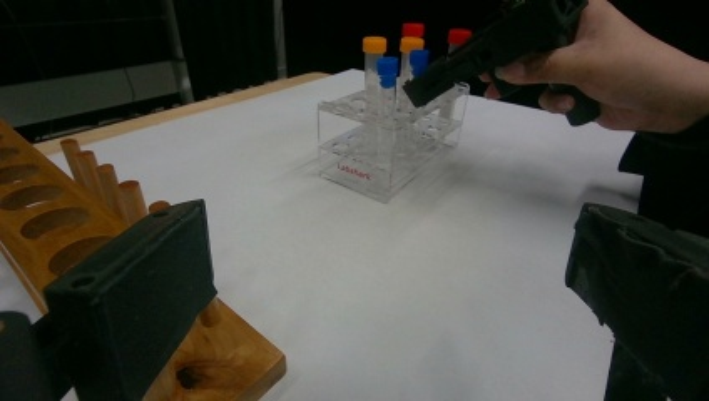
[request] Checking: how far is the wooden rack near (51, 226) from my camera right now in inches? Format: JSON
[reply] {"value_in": 5.9}
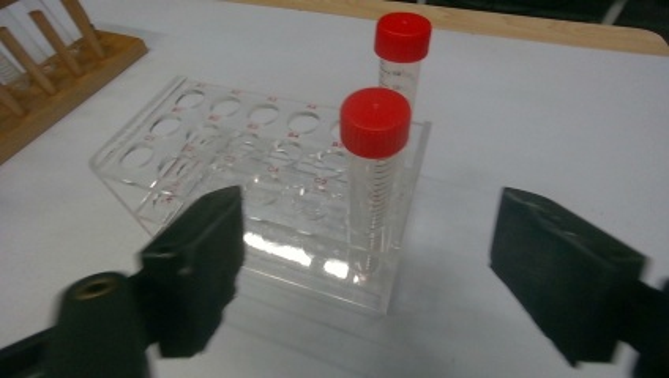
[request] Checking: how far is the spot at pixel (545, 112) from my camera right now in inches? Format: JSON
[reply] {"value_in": 11.0}
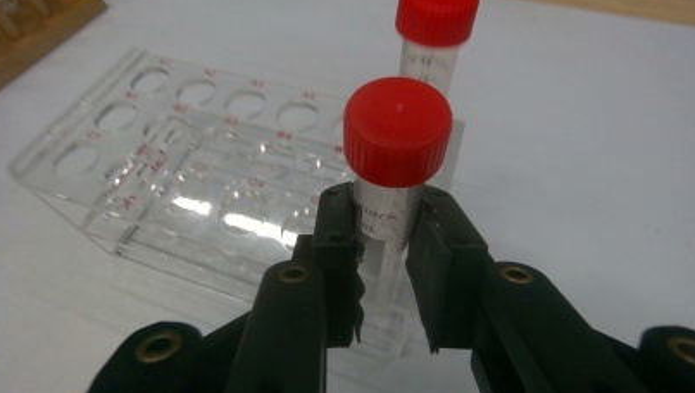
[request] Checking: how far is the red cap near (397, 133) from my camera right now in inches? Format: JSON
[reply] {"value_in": 2.1}
